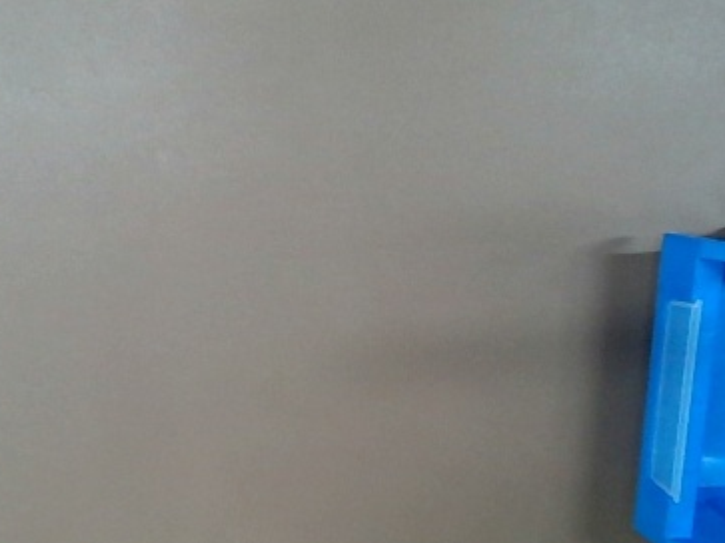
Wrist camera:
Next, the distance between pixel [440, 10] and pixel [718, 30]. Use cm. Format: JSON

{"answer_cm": 21.1}

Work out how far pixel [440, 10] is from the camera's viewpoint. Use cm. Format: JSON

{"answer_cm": 61.4}

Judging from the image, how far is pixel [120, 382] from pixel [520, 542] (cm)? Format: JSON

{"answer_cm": 38.0}

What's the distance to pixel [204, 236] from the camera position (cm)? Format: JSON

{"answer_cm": 62.5}

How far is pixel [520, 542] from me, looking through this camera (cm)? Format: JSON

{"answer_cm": 69.6}

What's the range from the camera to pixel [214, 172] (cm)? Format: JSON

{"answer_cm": 61.7}

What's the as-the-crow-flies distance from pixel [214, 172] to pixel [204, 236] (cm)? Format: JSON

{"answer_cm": 5.2}

